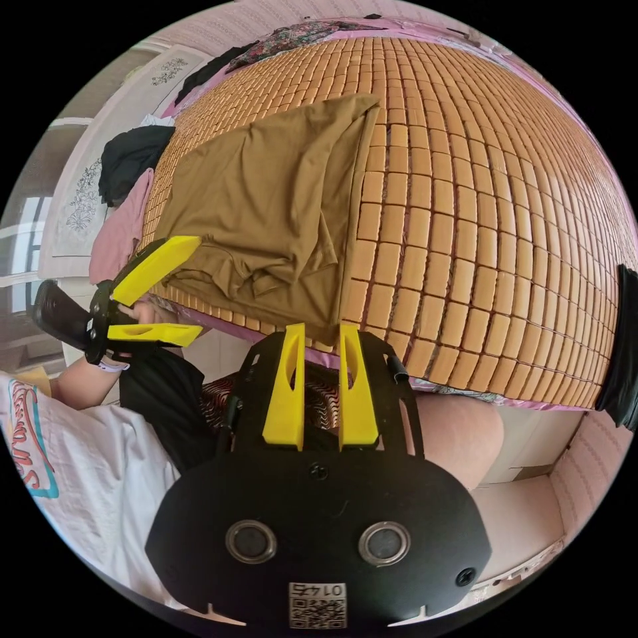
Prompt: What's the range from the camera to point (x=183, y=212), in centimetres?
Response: 25.1 centimetres

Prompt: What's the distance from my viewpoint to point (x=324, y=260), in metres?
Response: 0.173 metres

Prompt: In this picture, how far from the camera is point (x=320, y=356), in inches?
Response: 8.2 inches

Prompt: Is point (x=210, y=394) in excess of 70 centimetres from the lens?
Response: No

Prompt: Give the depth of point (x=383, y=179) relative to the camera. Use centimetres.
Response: 14.3 centimetres

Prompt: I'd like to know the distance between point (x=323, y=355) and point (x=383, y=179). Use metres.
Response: 0.193 metres

